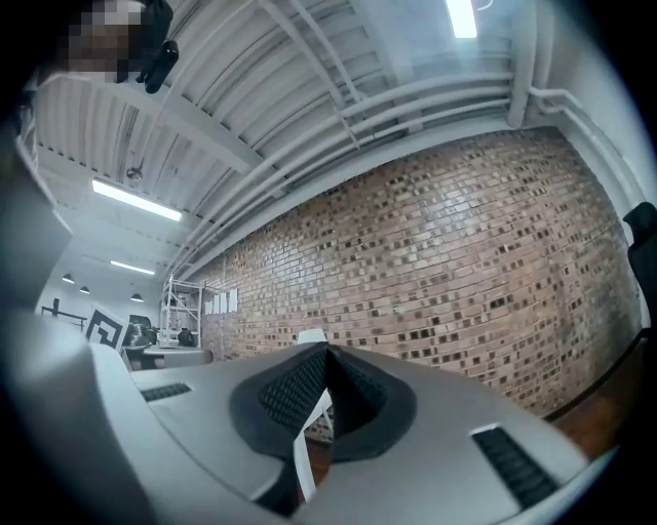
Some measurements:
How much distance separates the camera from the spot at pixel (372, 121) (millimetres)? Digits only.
901
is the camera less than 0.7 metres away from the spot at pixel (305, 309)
No.
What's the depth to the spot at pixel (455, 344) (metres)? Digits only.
0.677
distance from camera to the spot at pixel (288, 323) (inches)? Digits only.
49.8
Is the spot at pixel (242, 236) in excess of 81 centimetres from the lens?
Yes.
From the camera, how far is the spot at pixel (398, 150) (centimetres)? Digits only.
112.0
